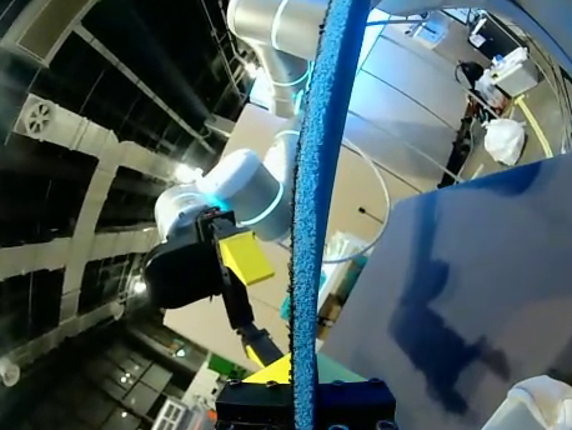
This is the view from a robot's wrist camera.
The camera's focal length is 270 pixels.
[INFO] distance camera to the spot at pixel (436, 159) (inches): 82.9
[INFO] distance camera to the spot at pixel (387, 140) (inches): 82.9
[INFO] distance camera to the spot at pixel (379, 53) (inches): 83.5
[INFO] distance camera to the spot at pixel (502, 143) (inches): 49.6
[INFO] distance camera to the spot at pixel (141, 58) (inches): 168.8
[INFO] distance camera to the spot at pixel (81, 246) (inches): 192.5
